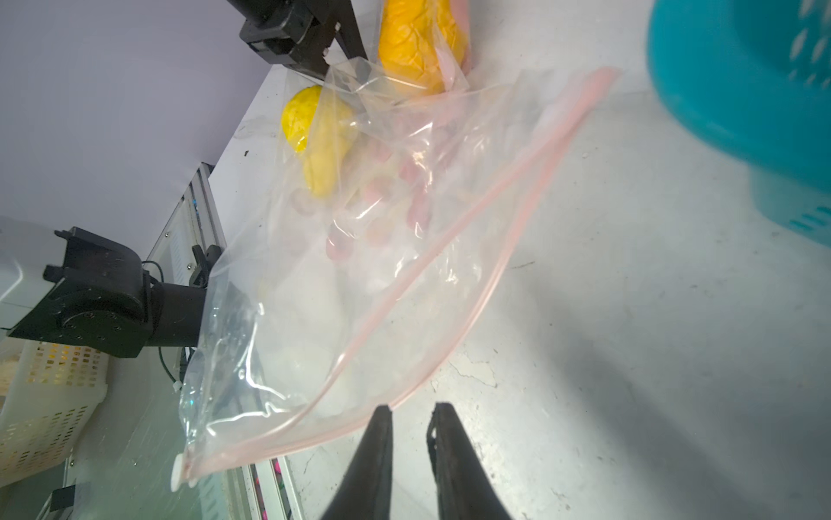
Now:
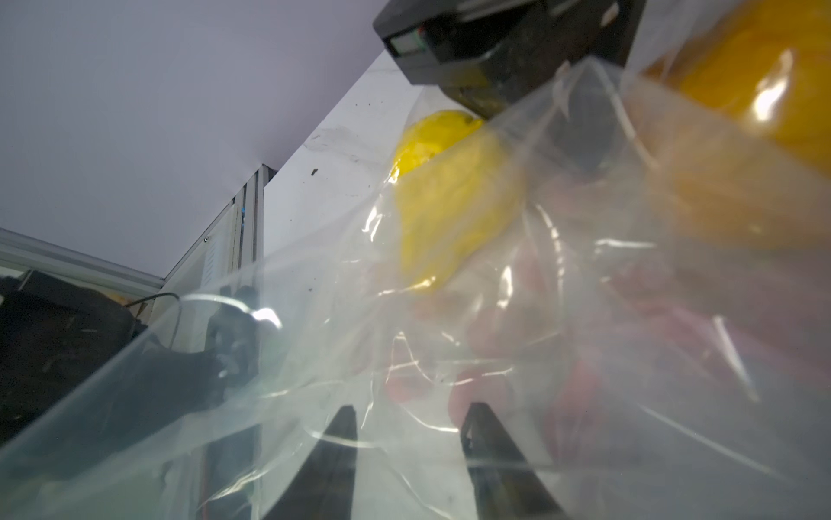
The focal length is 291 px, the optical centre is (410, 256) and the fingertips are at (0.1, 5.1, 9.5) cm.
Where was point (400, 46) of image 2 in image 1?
[257, 47]
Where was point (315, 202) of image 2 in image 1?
[252, 173]
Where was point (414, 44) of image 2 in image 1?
[263, 47]
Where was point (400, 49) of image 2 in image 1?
[257, 48]
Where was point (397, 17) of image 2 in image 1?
[251, 36]
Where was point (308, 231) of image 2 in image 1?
[251, 194]
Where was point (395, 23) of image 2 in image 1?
[251, 38]
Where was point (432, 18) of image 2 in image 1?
[268, 38]
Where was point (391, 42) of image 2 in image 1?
[251, 44]
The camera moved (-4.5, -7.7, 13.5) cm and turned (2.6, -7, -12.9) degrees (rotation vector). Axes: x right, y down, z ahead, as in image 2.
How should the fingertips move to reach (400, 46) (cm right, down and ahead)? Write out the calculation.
In image 1: (257, 47)
Lens distortion: small, but non-square pixels can throw off triangulation
Depth by eye ≈ 10.9 cm
Right of the camera ≈ -0.4 cm
Down from the camera ≈ -7.3 cm
From the fingertips = (right, down, depth) - fingertips = (-0.4, -7.3, 10.9) - (0.1, 5.1, 9.5) = (-0.5, -12.4, 1.4) cm
Is that point where the fingertips would close? no
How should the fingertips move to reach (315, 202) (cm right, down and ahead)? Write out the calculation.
In image 1: (252, 173)
Lens distortion: small, but non-square pixels can throw off triangulation
Depth by eye ≈ 29.6 cm
Right of the camera ≈ -9.7 cm
Down from the camera ≈ -5.1 cm
From the fingertips = (right, down, depth) - fingertips = (-9.7, -5.1, 29.6) - (0.1, 5.1, 9.5) = (-9.8, -10.2, 20.1) cm
Is that point where the fingertips would close? no
